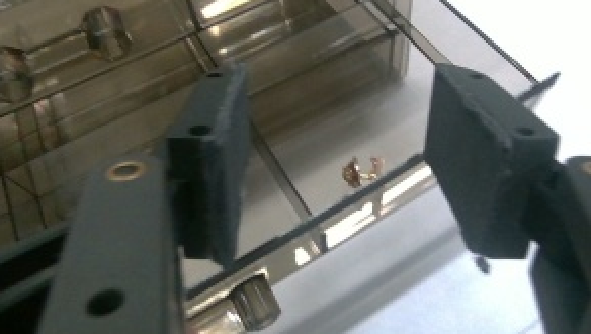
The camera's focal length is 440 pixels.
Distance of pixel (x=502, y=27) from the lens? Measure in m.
0.213
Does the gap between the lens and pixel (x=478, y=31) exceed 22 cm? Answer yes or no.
no
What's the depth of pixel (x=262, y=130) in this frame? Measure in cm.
17.9
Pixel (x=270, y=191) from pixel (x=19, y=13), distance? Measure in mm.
106
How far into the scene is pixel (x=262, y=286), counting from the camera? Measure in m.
0.110
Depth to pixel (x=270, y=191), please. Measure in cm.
18.1
